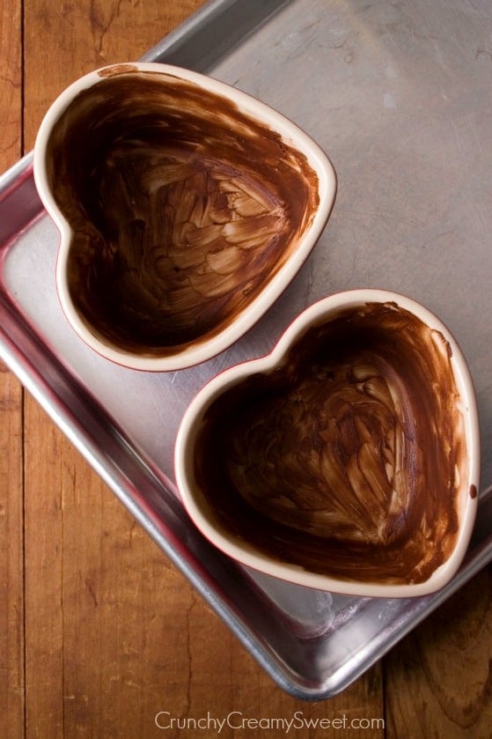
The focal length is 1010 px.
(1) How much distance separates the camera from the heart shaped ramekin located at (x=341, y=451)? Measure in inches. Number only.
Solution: 13.7
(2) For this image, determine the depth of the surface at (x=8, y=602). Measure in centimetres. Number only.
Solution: 39.0
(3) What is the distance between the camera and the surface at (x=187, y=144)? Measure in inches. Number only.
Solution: 13.8
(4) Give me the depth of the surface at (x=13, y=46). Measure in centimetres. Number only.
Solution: 38.0
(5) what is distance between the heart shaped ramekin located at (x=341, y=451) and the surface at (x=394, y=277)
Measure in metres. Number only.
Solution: 0.064
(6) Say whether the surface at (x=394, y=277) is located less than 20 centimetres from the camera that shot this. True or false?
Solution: False.
